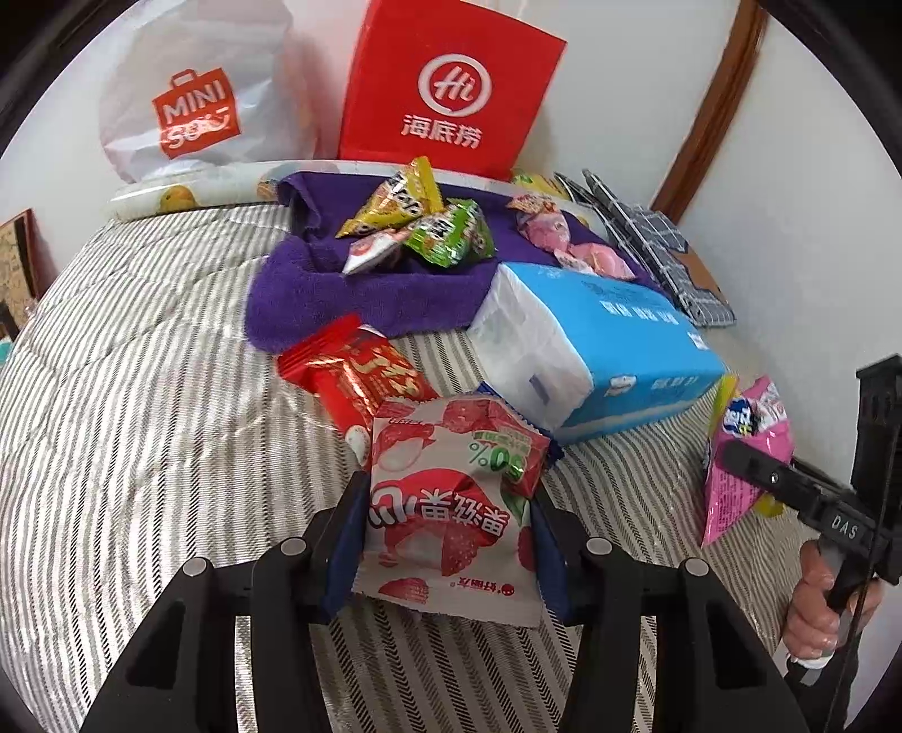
Could a parallel gripper set to 0.8 inches close around the pink packet at pixel (455, 464)?
=> no
Identify the one closer to the camera: the red snack at pixel (349, 365) or the pink packet at pixel (455, 464). Answer in a sentence.
=> The pink packet is nearer.
How far off is the purple towel from whoever took this picture, in inches? Answer in a sentence.
=> The camera is 5.8 inches from the purple towel.
